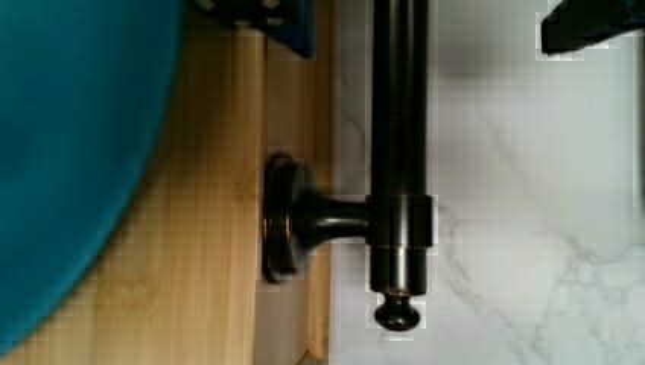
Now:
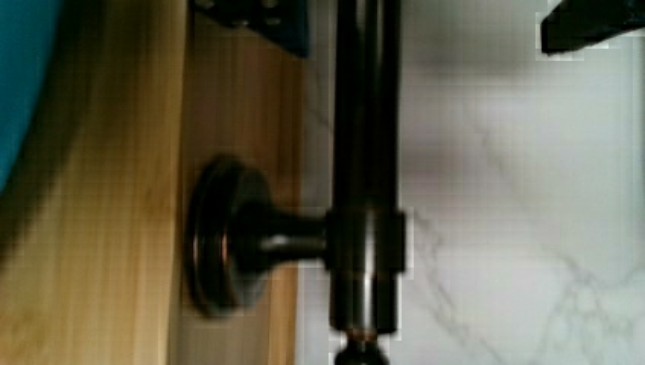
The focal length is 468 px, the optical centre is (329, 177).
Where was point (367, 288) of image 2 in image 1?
[402, 258]
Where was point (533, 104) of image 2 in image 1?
[538, 102]
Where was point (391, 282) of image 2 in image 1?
[423, 252]
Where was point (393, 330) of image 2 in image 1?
[422, 293]
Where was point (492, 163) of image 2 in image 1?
[502, 155]
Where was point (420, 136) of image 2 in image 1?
[438, 131]
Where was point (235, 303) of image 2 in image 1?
[294, 268]
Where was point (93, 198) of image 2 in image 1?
[193, 188]
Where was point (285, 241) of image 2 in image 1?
[335, 221]
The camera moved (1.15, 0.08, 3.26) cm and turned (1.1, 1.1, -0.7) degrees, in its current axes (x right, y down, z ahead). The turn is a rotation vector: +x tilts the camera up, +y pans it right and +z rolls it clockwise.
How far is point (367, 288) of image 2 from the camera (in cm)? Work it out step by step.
Same point in image 1: (402, 258)
Lens distortion: small
Corrected for the turn = (402, 258) rotated by (-1.1, -1.1, 0.7) degrees = (392, 268)
Disparity in x = 392 − 367 = 25 px
Pixels from centre = 392 − 329 = 63 px
Depth = (focal length × move right − pixels from centre × move ahead) / disparity = (468 × 1.15 − 63 × 3.26) / 25 = (538.2 − 205.38) / 25 = 332.82 / 25 = 13.3 cm
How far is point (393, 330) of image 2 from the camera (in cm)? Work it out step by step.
Same point in image 1: (422, 293)
Lens distortion: small
Corrected for the turn = (422, 293) rotated by (-1.1, -1.1, 0.7) degrees = (412, 303)
Disparity in y = 303 − 330 = -27 px
Pixels from centre = 303 − 177 = 126 px
Depth = (focal length × move down − pixels from centre × move ahead) / disparity = (468 × 0.08 − 126 × 3.26) / (-27) = (37.44 − 410.76) / (-27) = -373.32 / (-27) = 13.8 cm
